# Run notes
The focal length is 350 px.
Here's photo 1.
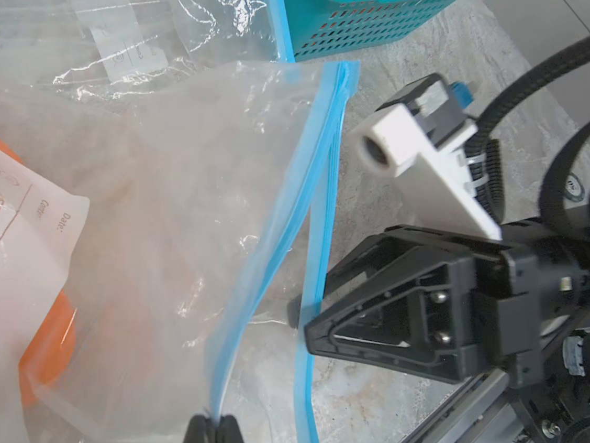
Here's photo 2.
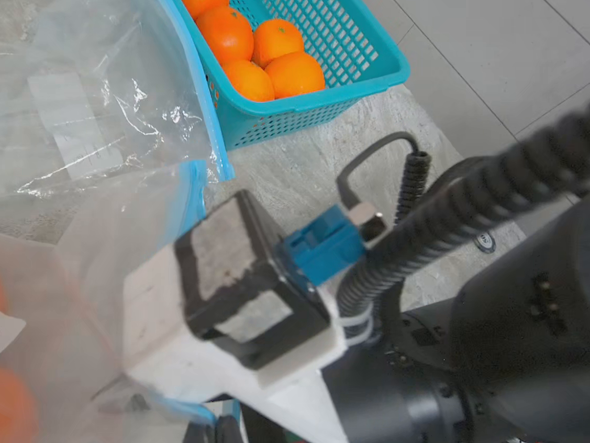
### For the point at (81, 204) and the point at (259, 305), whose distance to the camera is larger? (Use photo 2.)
The point at (81, 204), it's more distant.

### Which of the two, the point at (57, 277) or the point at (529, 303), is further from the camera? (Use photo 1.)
The point at (529, 303) is the farther one.

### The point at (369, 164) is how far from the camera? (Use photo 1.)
Looks like 20.0 centimetres.

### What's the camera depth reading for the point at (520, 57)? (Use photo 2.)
About 58.0 centimetres from the camera.

